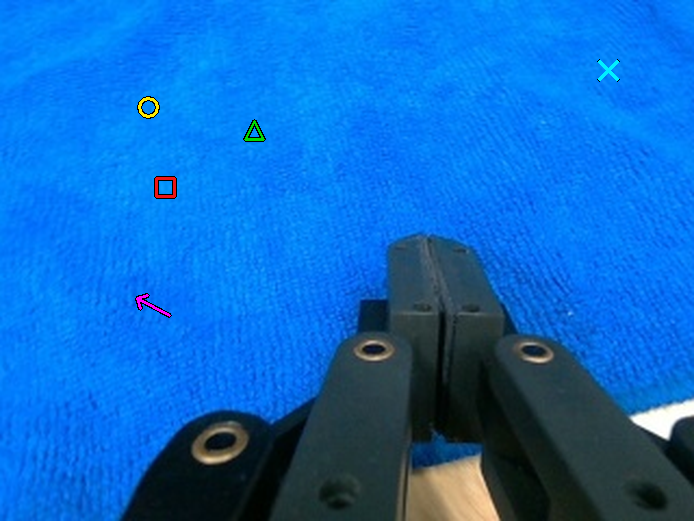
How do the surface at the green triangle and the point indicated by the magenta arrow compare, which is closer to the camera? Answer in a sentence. Pretty sure it's the point indicated by the magenta arrow.
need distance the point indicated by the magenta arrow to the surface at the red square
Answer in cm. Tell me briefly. About 4.7 cm, straight-line.
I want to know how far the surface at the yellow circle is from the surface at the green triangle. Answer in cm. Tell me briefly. Looks like 4.7 cm.
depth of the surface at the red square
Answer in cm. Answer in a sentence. I'd estimate 16.8 cm.
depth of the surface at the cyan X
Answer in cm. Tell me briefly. Approximately 16.0 cm.
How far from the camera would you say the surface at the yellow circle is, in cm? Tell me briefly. 18.8 cm.
